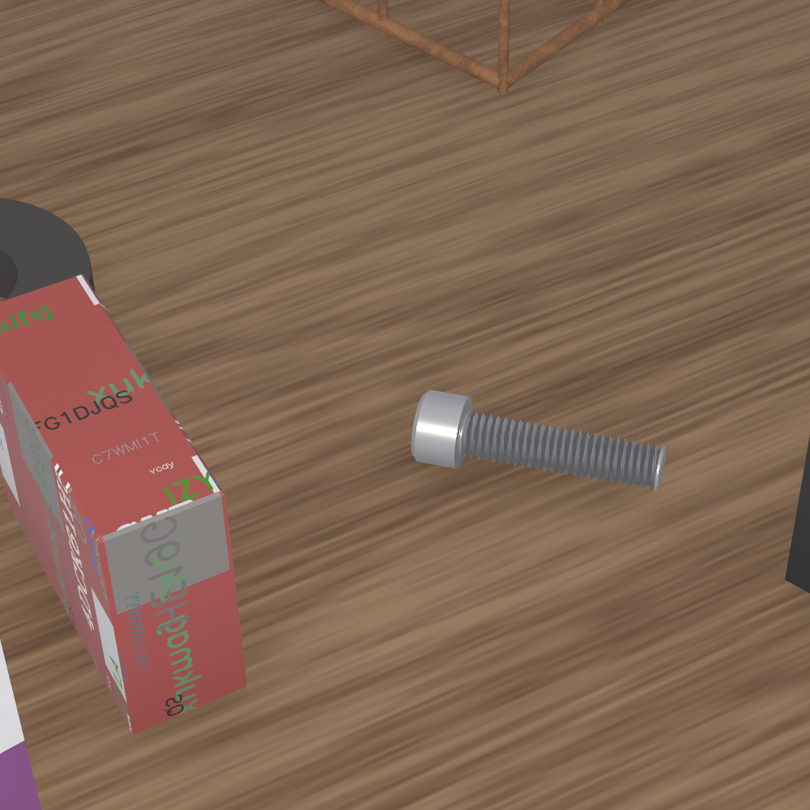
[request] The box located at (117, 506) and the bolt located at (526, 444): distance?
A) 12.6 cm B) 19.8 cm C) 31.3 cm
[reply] A)
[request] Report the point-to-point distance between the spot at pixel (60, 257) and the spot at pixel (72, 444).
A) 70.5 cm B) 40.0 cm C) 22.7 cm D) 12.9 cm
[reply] D)
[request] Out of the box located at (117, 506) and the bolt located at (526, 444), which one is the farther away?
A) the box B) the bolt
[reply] B)
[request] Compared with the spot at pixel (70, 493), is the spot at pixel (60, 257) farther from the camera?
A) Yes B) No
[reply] A)
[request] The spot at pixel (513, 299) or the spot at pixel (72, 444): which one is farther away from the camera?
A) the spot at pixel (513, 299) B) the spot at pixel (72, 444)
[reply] A)
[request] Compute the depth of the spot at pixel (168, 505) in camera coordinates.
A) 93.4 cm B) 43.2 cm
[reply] B)
